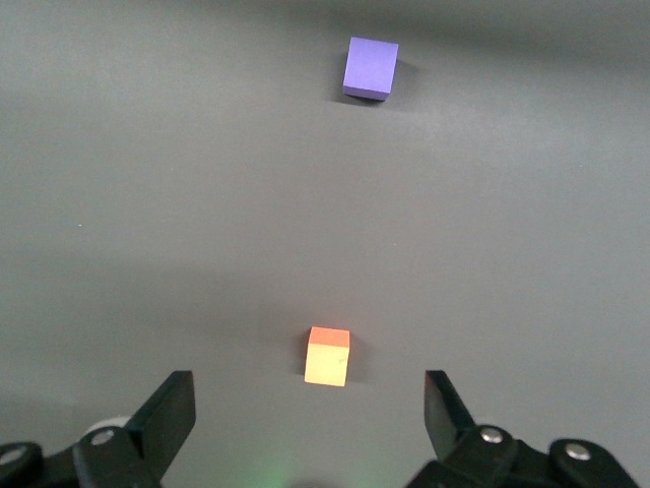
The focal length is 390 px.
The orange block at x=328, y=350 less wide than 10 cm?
Yes
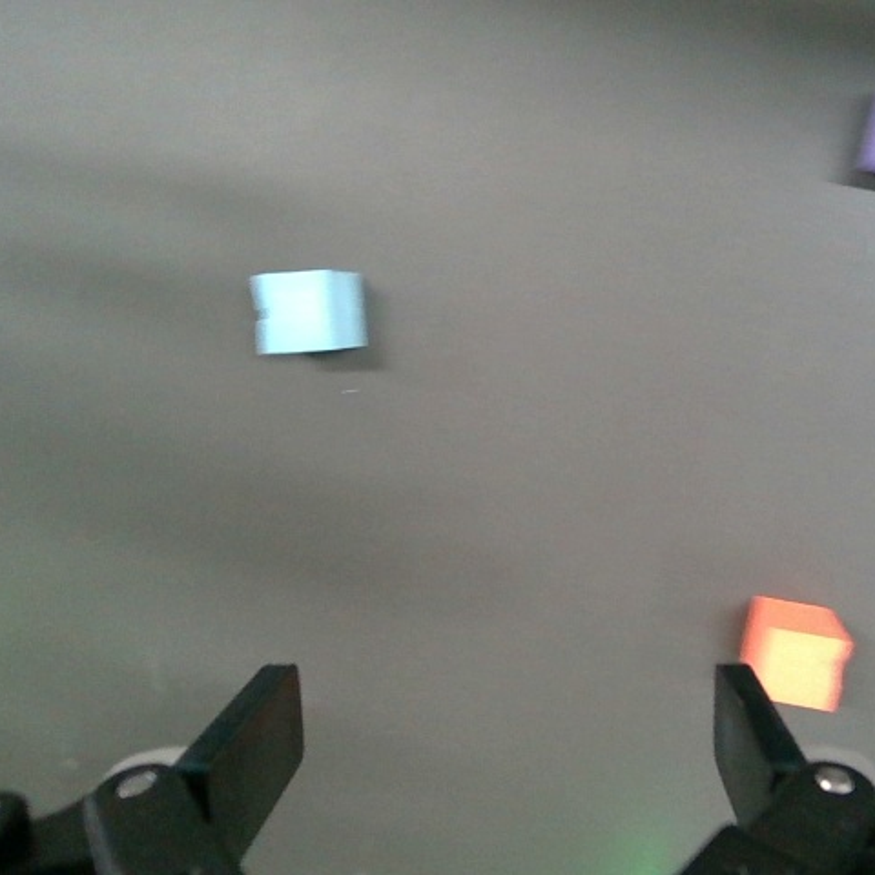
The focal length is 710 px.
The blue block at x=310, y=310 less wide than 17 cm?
Yes
